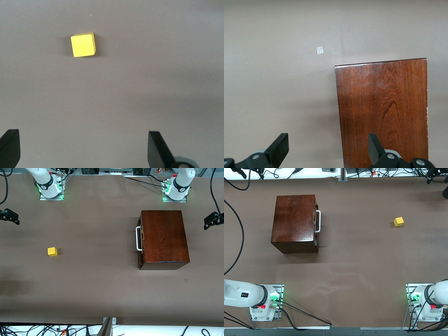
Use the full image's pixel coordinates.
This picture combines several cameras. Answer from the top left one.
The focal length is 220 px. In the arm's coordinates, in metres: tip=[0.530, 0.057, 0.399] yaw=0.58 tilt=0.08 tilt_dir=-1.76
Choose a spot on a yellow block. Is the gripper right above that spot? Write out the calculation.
Yellow block: at (83, 45)
Where the gripper would land: (103, 53)
Error right in the image ≈ -0.044 m
Error up in the image ≈ 0.026 m
Image right, in the arm's axes = (cos(yaw), sin(yaw)) = (cos(0.58), sin(0.58)) = (0.836, 0.548)
Image up, in the arm's axes = (-sin(yaw), cos(yaw)) = (-0.548, 0.836)
Move = error right × image right + error up × image up = -0.044 × (0.836, 0.548) + 0.026 × (-0.548, 0.836) = (-0.051, -0.002) m
Target = tip + move = (0.530, 0.057) + (-0.051, -0.002) = (0.479, 0.055) m
Distance to move = √((-0.051)² + (-0.002)²) = 0.051 m
Lined up (within 0.02 m)? 0.051 ≥ 0.02, so no
